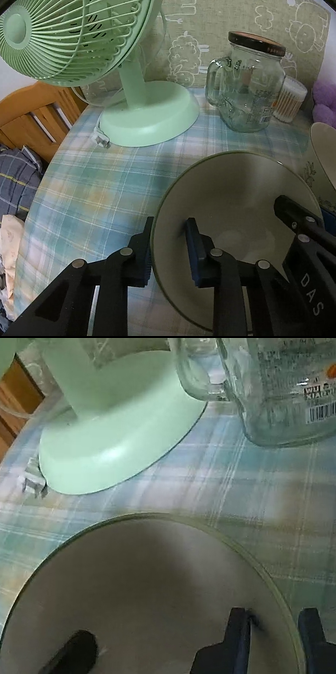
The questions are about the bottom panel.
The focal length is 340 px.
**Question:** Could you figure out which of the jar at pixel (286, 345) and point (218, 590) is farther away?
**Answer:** jar at pixel (286, 345)

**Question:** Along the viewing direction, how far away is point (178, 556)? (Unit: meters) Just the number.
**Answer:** 0.13

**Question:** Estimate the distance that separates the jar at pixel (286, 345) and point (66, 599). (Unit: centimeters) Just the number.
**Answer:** 16

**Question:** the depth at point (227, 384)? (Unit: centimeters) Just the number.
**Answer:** 20

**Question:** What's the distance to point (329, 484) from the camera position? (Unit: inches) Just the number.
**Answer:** 7

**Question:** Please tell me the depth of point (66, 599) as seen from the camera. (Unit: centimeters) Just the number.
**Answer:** 15

